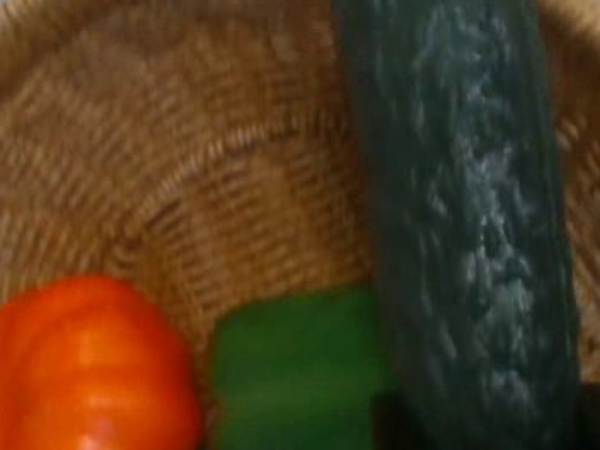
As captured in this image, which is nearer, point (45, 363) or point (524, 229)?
point (524, 229)

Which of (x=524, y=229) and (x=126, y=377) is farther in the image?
(x=126, y=377)

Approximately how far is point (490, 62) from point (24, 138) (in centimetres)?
18.1

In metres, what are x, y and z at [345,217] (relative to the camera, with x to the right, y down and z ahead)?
(0.014, -0.002, 0.310)

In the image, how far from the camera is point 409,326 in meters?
0.170

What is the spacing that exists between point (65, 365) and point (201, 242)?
2.75 inches

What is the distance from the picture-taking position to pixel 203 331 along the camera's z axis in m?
0.324

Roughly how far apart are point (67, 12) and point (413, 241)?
0.479 ft

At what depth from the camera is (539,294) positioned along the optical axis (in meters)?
0.166

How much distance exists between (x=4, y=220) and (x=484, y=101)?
0.197 m

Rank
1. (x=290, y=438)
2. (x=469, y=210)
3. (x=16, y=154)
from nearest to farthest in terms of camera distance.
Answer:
(x=469, y=210)
(x=290, y=438)
(x=16, y=154)

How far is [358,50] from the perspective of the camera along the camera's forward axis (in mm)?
173

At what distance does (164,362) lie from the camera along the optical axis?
0.281 m

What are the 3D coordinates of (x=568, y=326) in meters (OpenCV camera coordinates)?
(0.044, 0.017, 0.169)

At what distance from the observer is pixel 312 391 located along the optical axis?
0.242 metres

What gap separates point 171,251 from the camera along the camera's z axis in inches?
12.94

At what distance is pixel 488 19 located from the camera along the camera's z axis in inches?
6.55

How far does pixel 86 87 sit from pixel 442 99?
16.5cm

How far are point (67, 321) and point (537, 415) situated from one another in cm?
15.2

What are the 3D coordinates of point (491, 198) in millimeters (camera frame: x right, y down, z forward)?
(31, -4, 164)

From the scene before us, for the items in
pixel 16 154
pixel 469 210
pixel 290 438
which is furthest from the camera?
pixel 16 154

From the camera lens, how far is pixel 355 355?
9.60 inches
